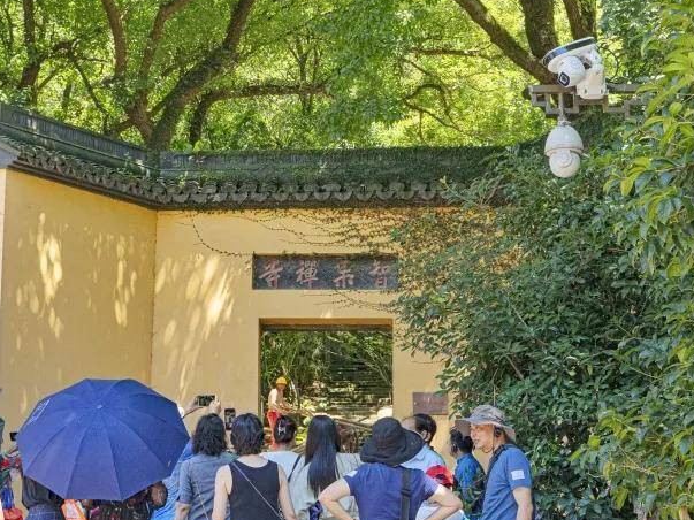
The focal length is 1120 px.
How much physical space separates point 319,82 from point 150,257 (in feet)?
16.9

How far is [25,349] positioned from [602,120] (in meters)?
5.79

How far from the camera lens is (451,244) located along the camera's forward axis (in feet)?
30.5

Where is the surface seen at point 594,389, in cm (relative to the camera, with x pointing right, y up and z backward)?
(152, -80, -701)

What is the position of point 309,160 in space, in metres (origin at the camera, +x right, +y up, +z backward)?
(-0.43, 1.11, -12.52)

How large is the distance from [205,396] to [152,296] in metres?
2.32

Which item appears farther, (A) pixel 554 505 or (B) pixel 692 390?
(A) pixel 554 505

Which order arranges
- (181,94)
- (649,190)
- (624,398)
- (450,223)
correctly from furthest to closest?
(181,94) → (450,223) → (624,398) → (649,190)

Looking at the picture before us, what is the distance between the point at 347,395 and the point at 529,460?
421 inches

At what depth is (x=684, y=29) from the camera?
14.9 ft

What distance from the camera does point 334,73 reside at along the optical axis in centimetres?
1264

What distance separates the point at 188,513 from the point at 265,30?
38.0 ft

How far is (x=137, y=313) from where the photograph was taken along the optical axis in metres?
12.4

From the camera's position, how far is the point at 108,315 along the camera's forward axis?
12.0m

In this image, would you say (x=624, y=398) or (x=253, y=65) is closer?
(x=624, y=398)

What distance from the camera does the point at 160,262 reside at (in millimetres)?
12798

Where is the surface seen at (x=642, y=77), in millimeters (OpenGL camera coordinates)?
(2033, 1258, -7874)

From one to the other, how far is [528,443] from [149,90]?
992 cm

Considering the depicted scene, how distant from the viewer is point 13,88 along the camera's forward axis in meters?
16.1

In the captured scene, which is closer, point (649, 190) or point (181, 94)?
point (649, 190)

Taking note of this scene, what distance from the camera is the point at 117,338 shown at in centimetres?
1209

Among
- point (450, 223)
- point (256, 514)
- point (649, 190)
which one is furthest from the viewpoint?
point (450, 223)

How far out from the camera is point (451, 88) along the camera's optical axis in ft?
56.4
